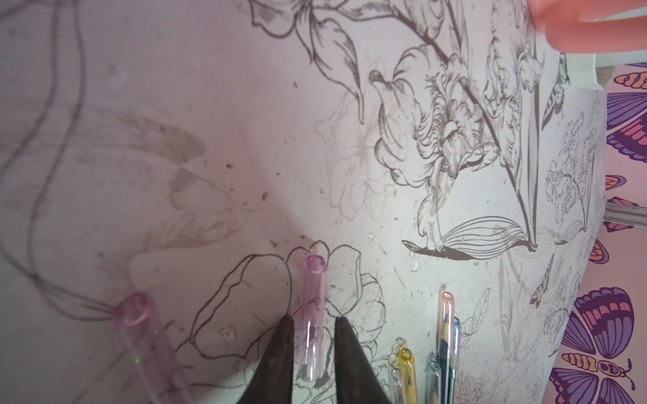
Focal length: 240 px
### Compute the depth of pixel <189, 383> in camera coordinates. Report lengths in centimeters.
Roughly 7.8 centimeters from the viewpoint.

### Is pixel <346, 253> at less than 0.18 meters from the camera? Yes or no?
yes

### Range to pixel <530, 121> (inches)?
8.4 inches, roughly.

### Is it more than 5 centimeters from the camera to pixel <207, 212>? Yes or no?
yes

